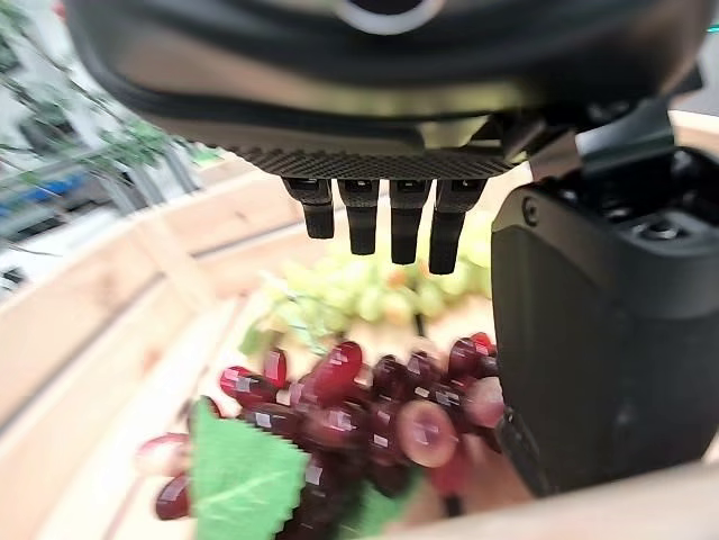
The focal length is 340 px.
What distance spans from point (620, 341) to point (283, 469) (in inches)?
4.87

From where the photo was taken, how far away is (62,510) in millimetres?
236

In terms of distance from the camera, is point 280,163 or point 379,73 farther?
point 280,163

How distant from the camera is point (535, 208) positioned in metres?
0.063

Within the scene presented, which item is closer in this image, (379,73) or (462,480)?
(379,73)

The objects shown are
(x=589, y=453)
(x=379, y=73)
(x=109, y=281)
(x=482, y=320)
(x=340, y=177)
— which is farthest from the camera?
(x=109, y=281)

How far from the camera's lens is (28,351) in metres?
0.248

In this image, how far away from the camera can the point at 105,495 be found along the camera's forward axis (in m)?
0.238

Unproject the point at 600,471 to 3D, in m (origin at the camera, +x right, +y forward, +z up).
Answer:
(0.043, 0.065, -0.036)

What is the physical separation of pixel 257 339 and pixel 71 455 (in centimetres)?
15.4

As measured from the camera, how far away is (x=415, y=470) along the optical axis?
167 mm

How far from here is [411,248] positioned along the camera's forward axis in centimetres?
16.1

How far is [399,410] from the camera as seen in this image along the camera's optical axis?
0.536 ft

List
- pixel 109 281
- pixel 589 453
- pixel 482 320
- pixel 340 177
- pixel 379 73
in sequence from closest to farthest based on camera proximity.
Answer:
pixel 379 73
pixel 589 453
pixel 340 177
pixel 482 320
pixel 109 281

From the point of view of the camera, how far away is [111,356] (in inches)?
12.06

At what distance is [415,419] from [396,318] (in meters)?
0.119

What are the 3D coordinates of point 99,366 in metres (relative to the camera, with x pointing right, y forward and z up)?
(-0.240, 0.294, -0.073)

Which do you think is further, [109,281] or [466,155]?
[109,281]

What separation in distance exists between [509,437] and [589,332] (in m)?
0.056

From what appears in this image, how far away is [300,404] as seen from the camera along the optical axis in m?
0.159

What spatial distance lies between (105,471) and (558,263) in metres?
0.341

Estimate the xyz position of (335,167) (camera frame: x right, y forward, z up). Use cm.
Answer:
(-1.0, 8.4, 2.8)
